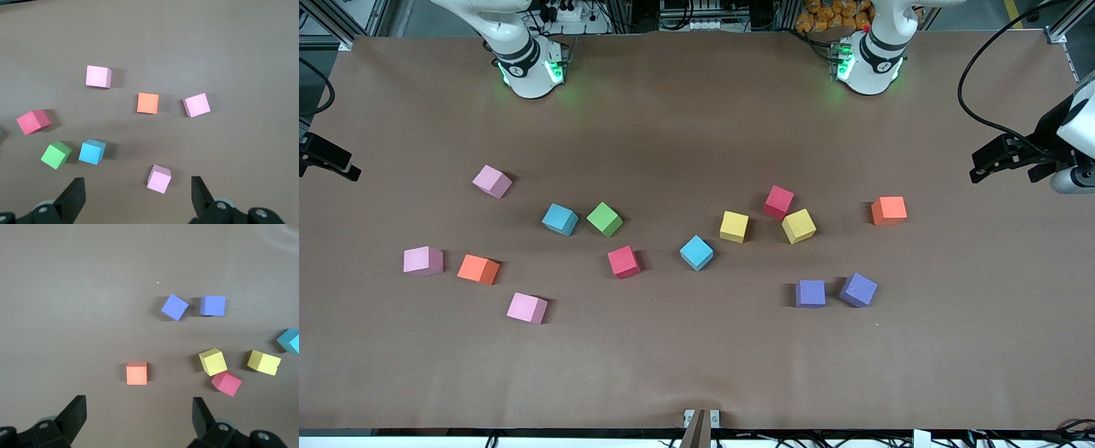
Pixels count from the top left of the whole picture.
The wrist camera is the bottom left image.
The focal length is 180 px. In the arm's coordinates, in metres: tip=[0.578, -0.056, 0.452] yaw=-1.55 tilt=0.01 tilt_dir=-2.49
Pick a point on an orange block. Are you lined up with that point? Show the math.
Orange block: at (136, 373)
Spot straight below the gripper: (147, 343)
Error right in the picture ≈ -0.034 m
Error up in the picture ≈ -0.088 m
Picture right, in the arm's axes = (cos(yaw), sin(yaw)) = (cos(-1.55), sin(-1.55)) = (0.021, -1.000)
Picture up, in the arm's axes = (-sin(yaw), cos(yaw)) = (1.000, 0.021)
Move = error right * picture right + error up * picture up = -0.034 * (0.021, -1.000) + (-0.088) * (1.000, 0.021) = (-0.089, 0.032) m
Target = tip + move = (0.578, -0.056) + (-0.089, 0.032) = (0.489, -0.024) m
Distance to move = sqrt((-0.089)^2 + 0.032^2) = 0.095 m
Lined up (within 0.02 m)? 0.095 >= 0.02, so no
